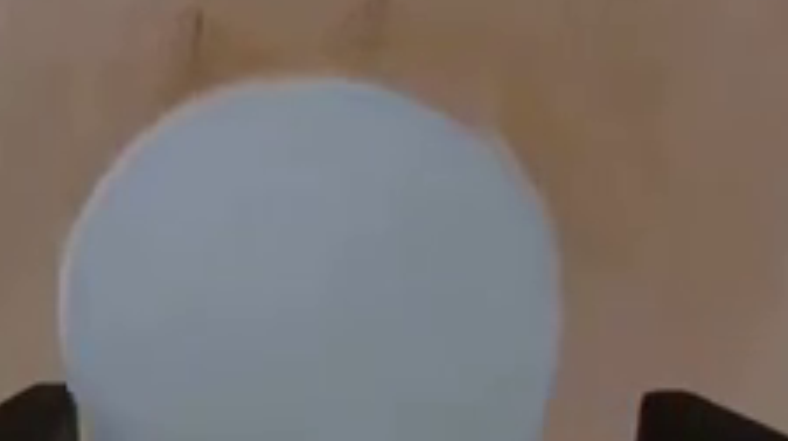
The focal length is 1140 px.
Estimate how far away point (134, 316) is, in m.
0.102
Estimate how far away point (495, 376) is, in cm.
10.1
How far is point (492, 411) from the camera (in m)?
0.102
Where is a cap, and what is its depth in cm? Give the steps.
Position in the image: (320, 320)
Opposite edges: (61, 320), (558, 320)
Size in the image = 558 - 61 = 497 px
Actual size: about 4.4 cm
Depth = focal length * actual size / size in the image = 1140 * 4.4 / 497 = 10.1 cm
